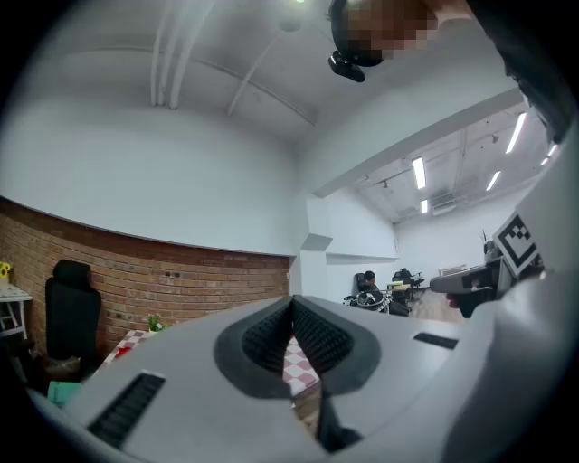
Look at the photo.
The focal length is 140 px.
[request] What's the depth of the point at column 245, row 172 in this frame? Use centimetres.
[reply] approximately 126.7 centimetres
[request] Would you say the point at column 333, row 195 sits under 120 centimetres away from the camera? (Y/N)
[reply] N
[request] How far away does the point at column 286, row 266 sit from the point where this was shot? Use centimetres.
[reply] approximately 146.6 centimetres
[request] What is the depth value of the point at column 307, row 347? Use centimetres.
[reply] approximately 8.2 centimetres
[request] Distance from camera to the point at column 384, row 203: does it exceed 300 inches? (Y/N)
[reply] N
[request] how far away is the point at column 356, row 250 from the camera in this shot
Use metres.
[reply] approximately 2.262 metres
